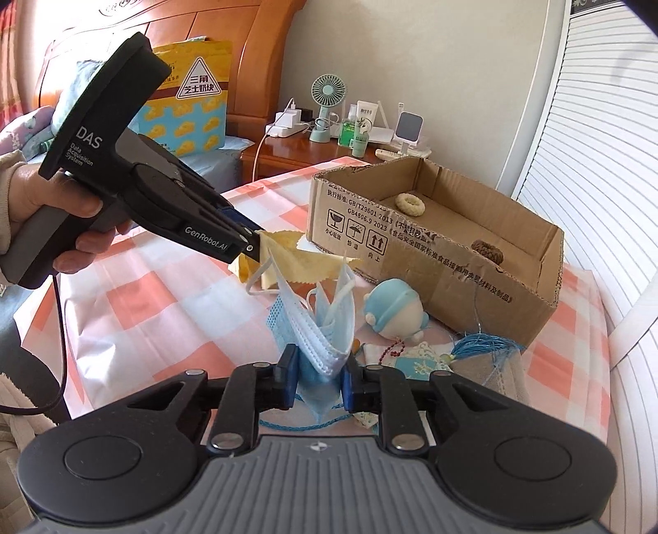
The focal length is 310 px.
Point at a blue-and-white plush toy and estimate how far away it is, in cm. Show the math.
Location: (394, 312)
Opposite edges: (376, 332), (418, 295)
Size in the image = sqrt((418 - 376)^2 + (332 - 295)^2) = 56 px
Actual size ≈ 4.4 cm
Depth = focal length * actual size / size in the image = 310 * 4.4 / 56 = 24.4 cm
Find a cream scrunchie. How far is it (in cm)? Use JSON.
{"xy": [407, 203], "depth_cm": 39.1}
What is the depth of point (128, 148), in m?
0.139
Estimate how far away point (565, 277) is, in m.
0.363
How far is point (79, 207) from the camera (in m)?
0.127
